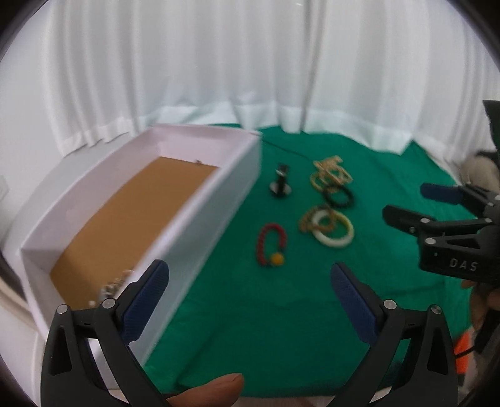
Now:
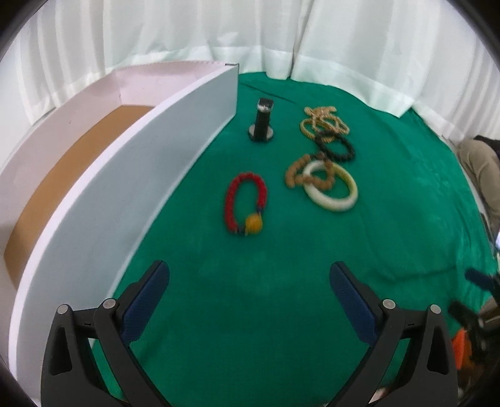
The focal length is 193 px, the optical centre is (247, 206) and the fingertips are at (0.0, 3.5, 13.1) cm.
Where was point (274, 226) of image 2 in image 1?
[292, 260]
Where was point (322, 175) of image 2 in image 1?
[326, 222]
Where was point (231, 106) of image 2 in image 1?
[257, 167]
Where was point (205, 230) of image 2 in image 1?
[244, 265]
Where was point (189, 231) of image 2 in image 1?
[232, 266]
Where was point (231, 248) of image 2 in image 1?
[262, 276]
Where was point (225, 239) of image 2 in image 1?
[258, 270]
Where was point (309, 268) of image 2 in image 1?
[316, 288]
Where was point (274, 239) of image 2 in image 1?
[292, 269]
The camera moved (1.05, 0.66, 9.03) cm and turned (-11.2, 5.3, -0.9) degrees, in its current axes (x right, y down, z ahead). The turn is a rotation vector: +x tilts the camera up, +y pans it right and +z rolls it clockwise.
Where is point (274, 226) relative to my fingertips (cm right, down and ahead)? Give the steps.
In image 1: (292, 260)
Lens distortion: small
Without the rotation = (292, 260) rotated by (11.2, -5.3, 0.9) degrees = (272, 221)
Parallax in y = 221 − 226 = -5 px, too small to triangulate
Depth ≈ 19.5 cm
Right of the camera = (x − centre x) × depth / focal length = (274 − 247) × 19.5 / 193 = 2.7 cm
Down from the camera = (y − centre y) × depth / focal length = (226 − 206) × 19.5 / 193 = 2.0 cm
Offset = (right, down, depth) − fingertips = (2.7, 2.0, 19.5) − (0.0, 3.5, 13.1) = (2.7, -1.5, 6.4) cm
Between the fingers? no
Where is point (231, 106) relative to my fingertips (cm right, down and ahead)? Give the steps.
In image 1: (257, 167)
Lens distortion: too large to triangulate
Depth ≈ 29.1 cm
Right of the camera ≈ -2.7 cm
Down from the camera ≈ -16.7 cm
Offset = (right, down, depth) − fingertips = (-2.7, -16.7, 29.1) − (0.0, 3.5, 13.1) = (-2.7, -20.2, 16.0) cm
Between the fingers? no
